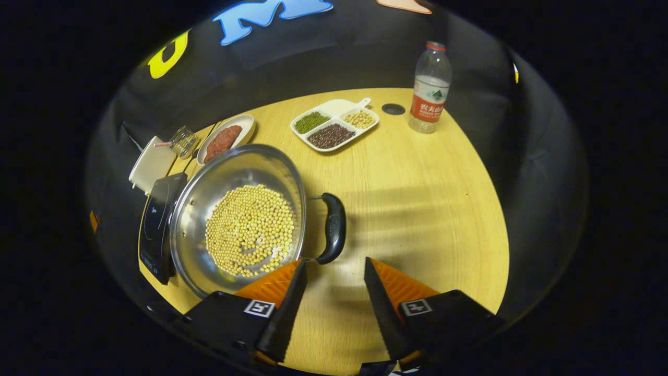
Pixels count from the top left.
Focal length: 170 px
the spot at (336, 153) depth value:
299 millimetres
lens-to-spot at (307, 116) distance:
366 millimetres
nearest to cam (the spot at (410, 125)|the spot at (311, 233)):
the spot at (311, 233)
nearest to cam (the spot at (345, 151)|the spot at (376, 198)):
the spot at (376, 198)
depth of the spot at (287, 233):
233 millimetres
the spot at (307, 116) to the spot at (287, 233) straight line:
307 millimetres
